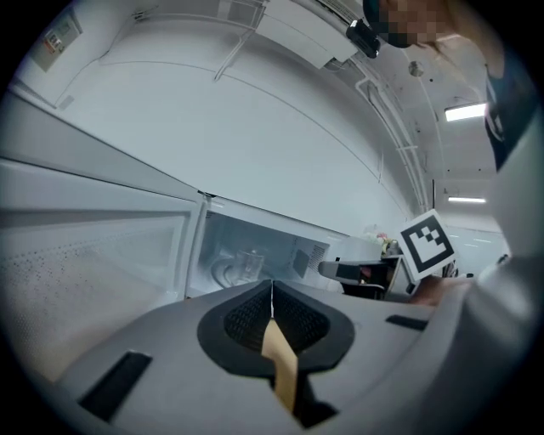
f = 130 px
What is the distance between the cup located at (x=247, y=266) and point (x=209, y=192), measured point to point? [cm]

About 18.4 cm.

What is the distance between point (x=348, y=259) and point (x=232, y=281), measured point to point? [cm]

About 30.0 cm.

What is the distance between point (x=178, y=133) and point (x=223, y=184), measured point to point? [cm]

About 52.0 cm.

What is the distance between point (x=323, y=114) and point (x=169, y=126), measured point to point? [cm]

About 160.3 cm.

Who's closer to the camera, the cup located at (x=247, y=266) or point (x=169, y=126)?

The cup located at (x=247, y=266).

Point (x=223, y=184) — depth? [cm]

About 88.5 cm.

